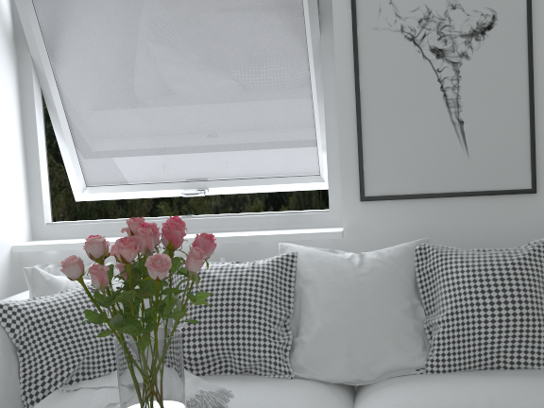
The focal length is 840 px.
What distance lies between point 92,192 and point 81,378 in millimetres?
1415

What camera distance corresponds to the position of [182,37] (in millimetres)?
3716

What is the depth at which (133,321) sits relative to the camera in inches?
77.4

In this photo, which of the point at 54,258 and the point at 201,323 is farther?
the point at 54,258

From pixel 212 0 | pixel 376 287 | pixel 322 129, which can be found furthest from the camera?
pixel 322 129

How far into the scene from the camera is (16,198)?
372 cm

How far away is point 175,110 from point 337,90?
0.84 m

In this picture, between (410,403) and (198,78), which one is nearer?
(410,403)

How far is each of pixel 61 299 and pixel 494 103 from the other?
1.85m

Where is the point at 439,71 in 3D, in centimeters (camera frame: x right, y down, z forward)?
(68, -54, 341)

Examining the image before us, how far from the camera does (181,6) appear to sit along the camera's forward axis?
3637 mm

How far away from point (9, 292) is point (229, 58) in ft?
4.56

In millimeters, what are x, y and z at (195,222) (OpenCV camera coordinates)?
(-341, 83, 3744)

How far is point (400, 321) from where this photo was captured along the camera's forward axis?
2953mm

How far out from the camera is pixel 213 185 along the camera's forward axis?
13.5 feet

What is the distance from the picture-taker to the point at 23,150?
3.82 metres

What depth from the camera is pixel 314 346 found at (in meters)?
2.97

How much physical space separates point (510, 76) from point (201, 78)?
4.45ft

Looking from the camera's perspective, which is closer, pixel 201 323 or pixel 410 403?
pixel 410 403

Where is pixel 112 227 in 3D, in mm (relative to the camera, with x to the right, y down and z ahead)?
(-714, 105, 3799)

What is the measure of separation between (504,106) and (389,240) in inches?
28.4

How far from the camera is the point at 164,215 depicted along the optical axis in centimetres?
813

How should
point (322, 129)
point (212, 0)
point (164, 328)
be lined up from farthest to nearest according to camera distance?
point (322, 129) → point (212, 0) → point (164, 328)
